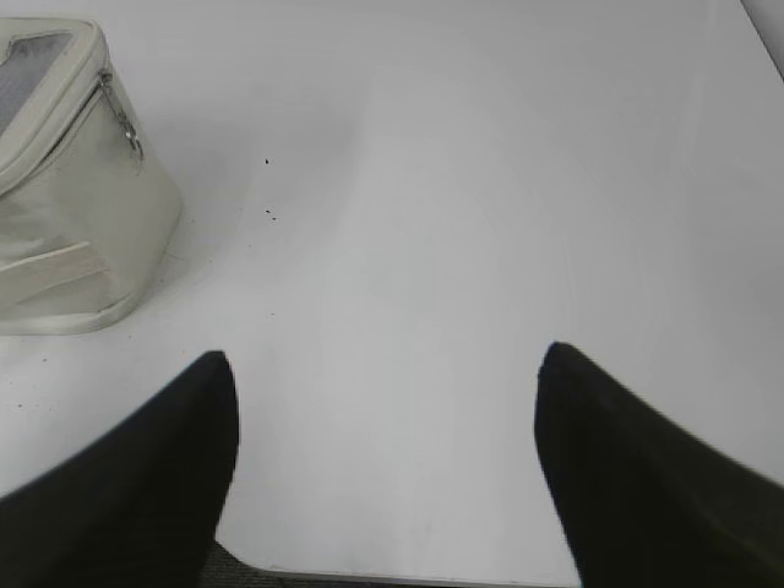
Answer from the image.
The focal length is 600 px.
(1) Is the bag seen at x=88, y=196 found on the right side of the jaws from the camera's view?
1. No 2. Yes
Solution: 1.
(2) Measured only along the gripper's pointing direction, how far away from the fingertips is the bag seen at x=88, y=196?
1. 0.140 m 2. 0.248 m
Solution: 2.
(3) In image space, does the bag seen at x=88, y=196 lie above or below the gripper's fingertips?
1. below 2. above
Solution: 2.
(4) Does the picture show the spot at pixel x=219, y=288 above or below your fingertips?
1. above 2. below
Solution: 1.
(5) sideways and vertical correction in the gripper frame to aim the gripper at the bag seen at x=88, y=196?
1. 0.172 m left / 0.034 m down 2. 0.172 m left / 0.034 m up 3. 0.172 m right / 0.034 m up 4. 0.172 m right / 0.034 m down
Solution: 1.
